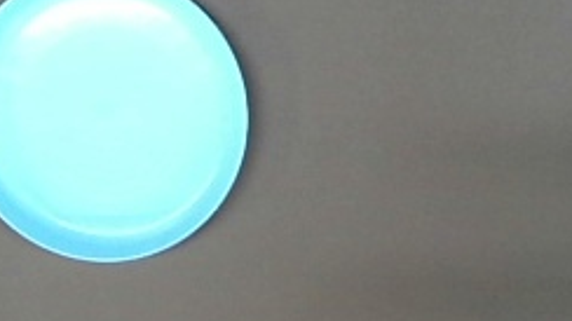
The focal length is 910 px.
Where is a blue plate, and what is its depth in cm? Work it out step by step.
Pixel: (101, 90)
Edges: (0, 216), (202, 14)
Span in pixels = sqrt((202 - 0)^2 + (216 - 14)^2) = 286 px
Real span: about 18.4 cm
Depth = focal length * real span / span in pixels = 910 * 18.4 / 286 = 58.5 cm
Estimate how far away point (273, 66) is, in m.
0.576
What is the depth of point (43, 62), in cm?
57.6
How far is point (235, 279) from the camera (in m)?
0.605
